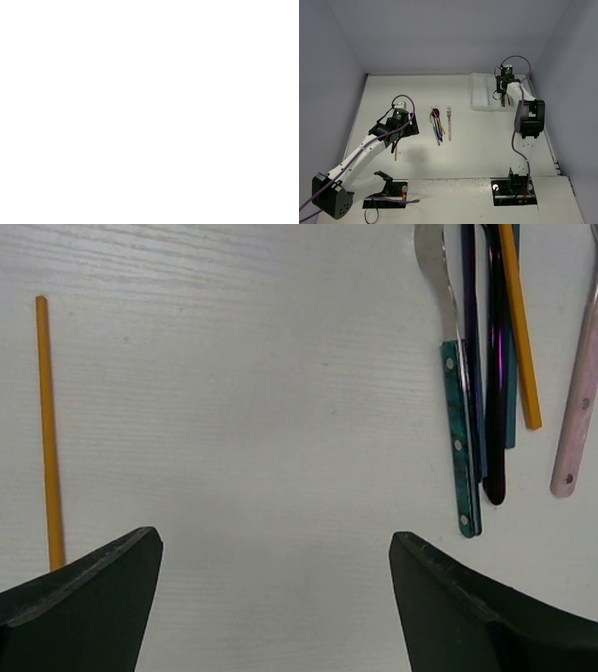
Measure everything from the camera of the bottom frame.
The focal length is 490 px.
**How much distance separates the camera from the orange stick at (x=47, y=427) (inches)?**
9.4 in

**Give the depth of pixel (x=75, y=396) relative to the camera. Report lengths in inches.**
9.5 in

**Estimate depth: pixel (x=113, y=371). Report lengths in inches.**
9.6 in

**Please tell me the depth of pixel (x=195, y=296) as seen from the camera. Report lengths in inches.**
9.7 in

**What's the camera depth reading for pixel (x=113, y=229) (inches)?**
9.3 in

